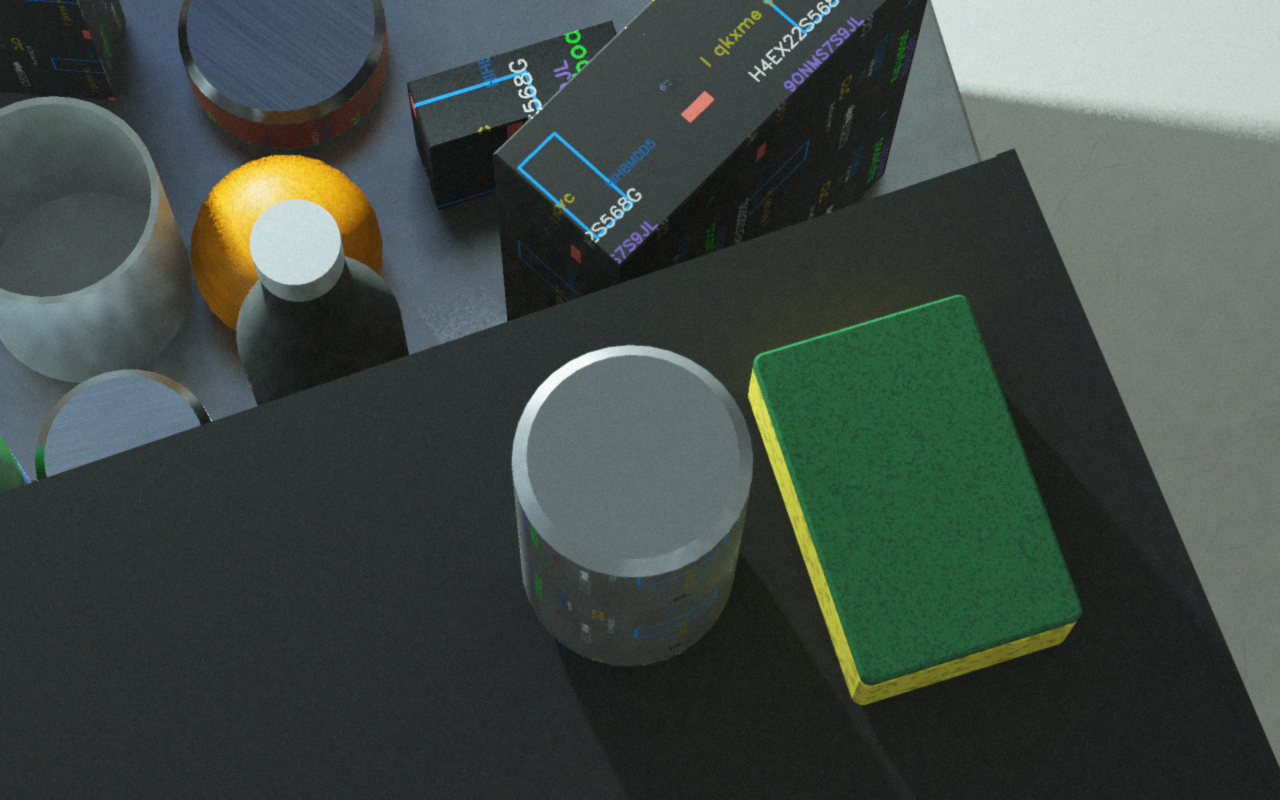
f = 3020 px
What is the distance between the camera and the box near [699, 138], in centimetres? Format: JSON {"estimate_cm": 102.9}
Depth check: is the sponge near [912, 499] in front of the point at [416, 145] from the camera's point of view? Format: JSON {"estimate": true}
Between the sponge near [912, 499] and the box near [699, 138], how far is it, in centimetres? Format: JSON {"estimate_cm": 18.0}
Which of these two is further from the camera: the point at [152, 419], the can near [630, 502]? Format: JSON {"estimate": "point at [152, 419]"}
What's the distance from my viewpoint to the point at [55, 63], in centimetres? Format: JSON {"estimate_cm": 122.6}
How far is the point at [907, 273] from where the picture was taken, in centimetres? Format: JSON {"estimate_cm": 96.8}
